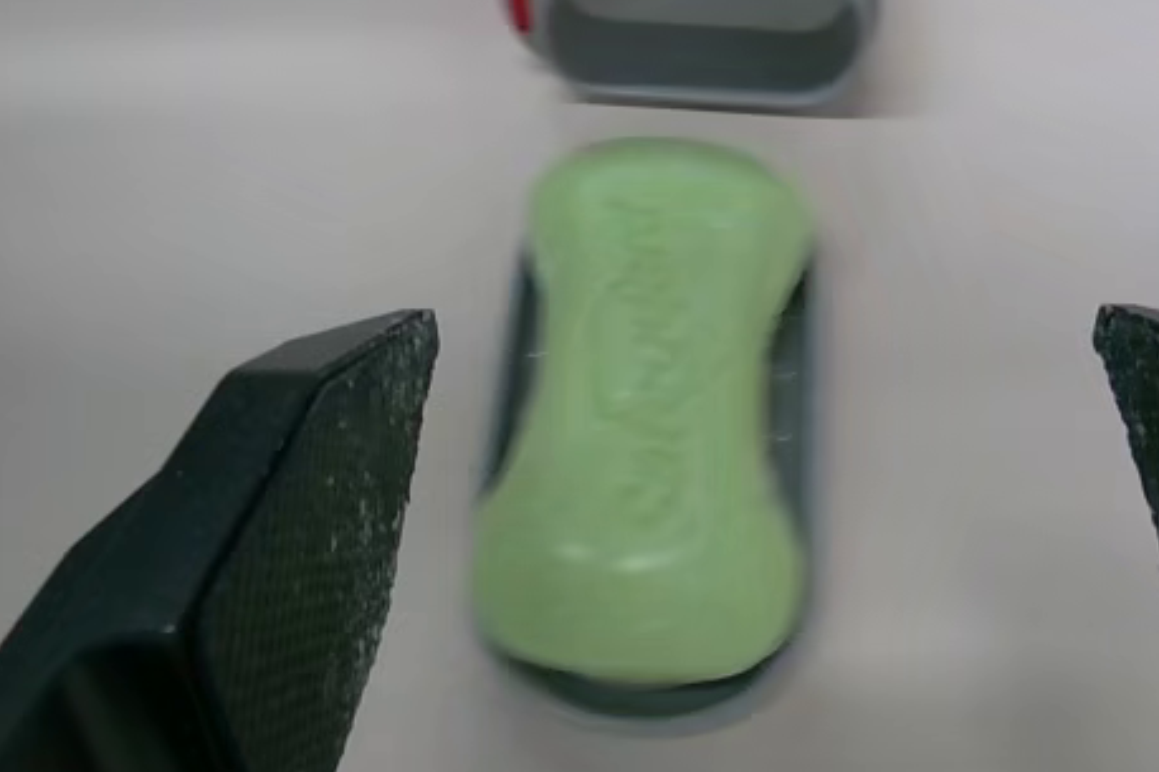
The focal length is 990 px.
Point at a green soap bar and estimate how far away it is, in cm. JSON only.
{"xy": [638, 553], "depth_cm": 13.4}
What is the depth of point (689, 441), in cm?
14.2
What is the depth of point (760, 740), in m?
0.129
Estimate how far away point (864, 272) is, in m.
0.171
